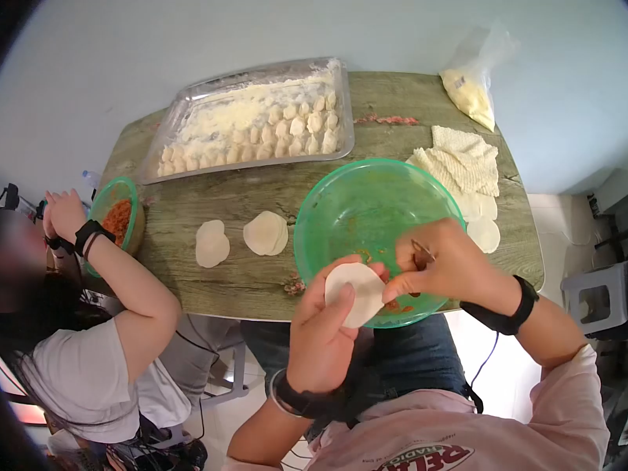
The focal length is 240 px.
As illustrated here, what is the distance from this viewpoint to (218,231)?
42.0 centimetres

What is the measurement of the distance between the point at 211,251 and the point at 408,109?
511mm

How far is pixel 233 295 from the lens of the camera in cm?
37.7

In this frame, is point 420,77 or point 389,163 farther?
point 420,77

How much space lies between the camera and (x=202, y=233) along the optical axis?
16.61 inches

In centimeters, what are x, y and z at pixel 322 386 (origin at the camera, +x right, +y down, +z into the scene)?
(0.5, 13.9, 19.1)

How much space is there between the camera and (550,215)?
3.207ft

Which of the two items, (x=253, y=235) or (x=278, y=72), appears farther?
(x=278, y=72)

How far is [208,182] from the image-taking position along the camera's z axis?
0.46 meters

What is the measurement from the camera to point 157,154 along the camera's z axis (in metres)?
0.48

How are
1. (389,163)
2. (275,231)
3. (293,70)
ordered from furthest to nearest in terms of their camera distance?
1. (293,70)
2. (275,231)
3. (389,163)

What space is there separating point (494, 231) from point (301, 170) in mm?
381

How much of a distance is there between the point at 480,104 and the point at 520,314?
1.646 ft

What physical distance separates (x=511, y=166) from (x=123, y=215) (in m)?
0.90

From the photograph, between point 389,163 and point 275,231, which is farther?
point 275,231

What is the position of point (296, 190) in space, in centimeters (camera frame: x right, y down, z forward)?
(-3.2, -8.1, 43.0)

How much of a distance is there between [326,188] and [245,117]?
330 mm

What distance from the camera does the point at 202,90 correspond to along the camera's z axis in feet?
1.79

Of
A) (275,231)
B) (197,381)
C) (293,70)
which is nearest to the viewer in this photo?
(275,231)

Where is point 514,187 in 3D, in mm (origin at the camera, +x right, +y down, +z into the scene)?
(418, -98, 370)

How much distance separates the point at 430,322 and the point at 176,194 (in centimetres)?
63.9

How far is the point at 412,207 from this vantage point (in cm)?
37.5

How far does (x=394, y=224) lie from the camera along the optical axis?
1.260ft
